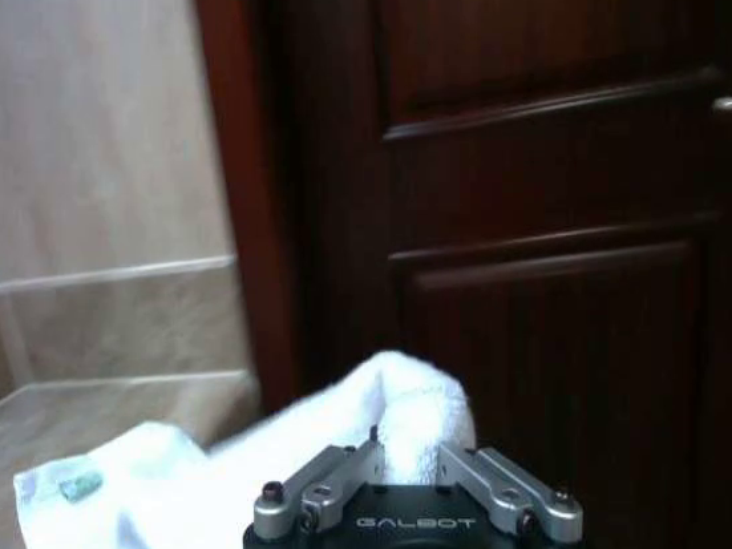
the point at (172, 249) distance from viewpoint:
62.4 cm
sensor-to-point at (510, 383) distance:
66.0 cm
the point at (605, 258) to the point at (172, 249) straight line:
61.1 cm
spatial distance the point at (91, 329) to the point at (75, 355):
4.9 cm
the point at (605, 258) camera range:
59.5 cm
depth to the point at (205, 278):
60.6 cm
